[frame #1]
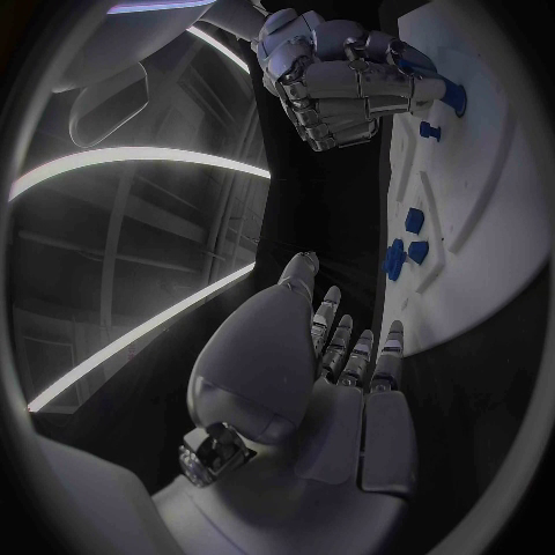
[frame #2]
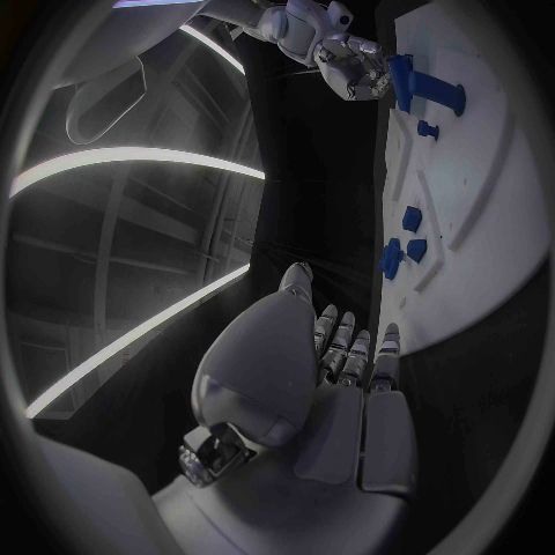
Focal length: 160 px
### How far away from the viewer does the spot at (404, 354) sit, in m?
0.11 m.

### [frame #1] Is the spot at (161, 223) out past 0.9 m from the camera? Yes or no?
Yes.

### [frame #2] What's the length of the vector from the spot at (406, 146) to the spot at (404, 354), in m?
Around 0.19 m.

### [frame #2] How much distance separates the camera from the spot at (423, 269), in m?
About 0.09 m.

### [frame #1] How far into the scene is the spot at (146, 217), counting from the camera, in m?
Estimated at 1.38 m.

